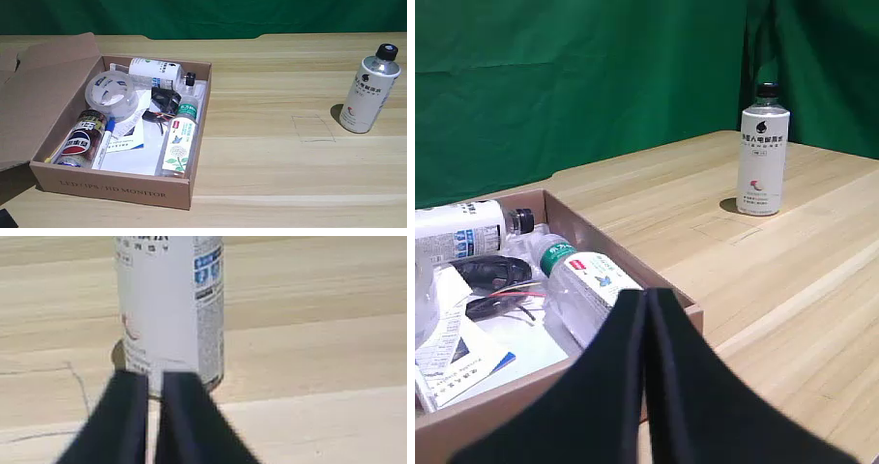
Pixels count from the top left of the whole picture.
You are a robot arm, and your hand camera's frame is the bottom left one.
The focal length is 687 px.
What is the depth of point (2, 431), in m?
0.42
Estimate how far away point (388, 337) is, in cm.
48.5
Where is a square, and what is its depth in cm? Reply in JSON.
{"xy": [30, 404], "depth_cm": 44.0}
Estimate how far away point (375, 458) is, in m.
0.38
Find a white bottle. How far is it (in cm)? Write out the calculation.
Pixel: (167, 246)
Opposite edges: (116, 242), (222, 239)
Apparent span = √((222 - 116)² + (242 - 239)²) = 106 px
Actual span ≈ 6.2 cm
Distance from the camera = focal length × actual span / apparent span = 687 × 6.2 / 106 = 40.2 cm
